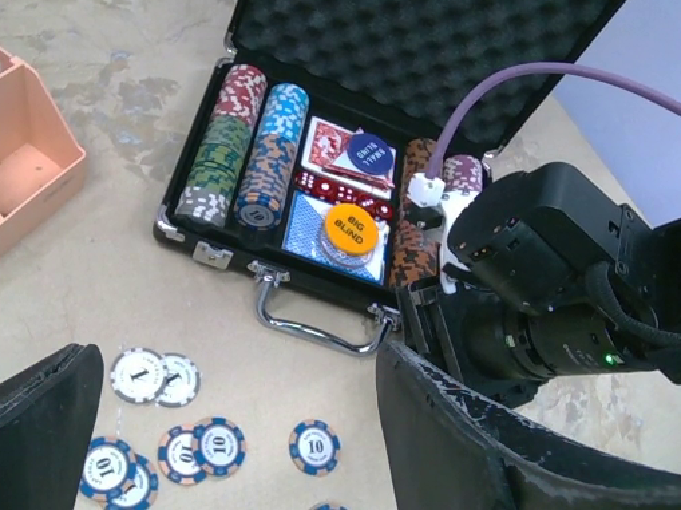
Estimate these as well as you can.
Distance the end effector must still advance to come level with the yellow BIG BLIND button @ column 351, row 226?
Around 26.8 cm
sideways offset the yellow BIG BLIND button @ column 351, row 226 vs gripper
Right: 7.9 cm
